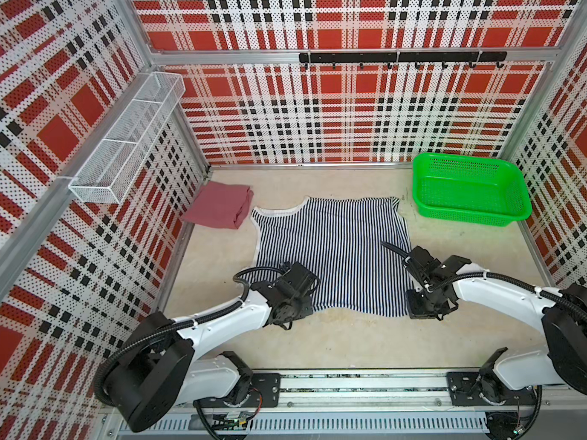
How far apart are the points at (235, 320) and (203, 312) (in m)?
0.054
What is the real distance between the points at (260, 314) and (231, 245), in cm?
48.5
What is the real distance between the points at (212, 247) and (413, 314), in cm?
66.3
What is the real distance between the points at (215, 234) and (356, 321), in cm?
54.4
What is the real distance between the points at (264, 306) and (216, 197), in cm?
63.7
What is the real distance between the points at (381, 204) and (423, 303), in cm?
43.0
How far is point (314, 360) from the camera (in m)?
0.798
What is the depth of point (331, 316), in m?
0.866
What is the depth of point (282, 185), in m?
1.188
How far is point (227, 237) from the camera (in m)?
1.037
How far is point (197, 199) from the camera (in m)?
1.112
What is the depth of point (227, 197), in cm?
111.1
